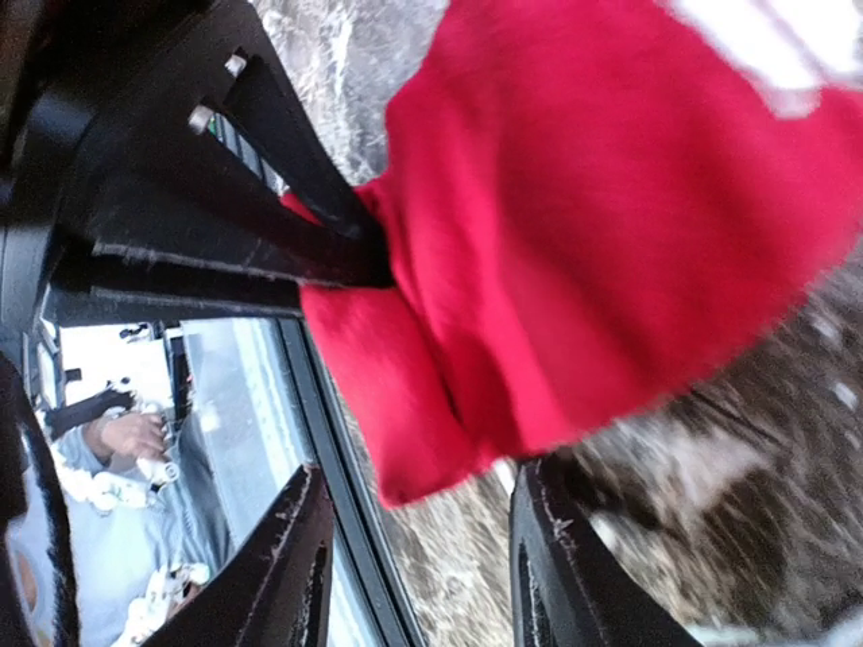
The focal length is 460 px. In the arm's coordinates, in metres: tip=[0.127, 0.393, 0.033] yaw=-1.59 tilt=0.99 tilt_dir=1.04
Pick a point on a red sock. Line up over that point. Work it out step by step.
Red sock: pixel (567, 229)
Going straight down, the gripper lands at: (490, 462)
Offset right in the image ≈ 0.013 m
Offset up in the image ≈ 0.046 m
Image right, in the arm's axes = (cos(yaw), sin(yaw)) = (cos(-1.59), sin(-1.59)) = (-0.019, -1.000)
Image up, in the arm's axes = (-sin(yaw), cos(yaw)) = (1.000, -0.019)
Move = offset right × image right + offset up × image up = 0.013 × (-0.019, -1.000) + 0.046 × (1.000, -0.019) = (0.046, -0.014) m
Target = tip + move = (0.127, 0.393) + (0.046, -0.014) = (0.173, 0.379) m
Distance to move = √(0.046² + (-0.014)²) = 0.048 m
Lined up before moving (within 0.02 m)? 0.048 ≥ 0.02, so no
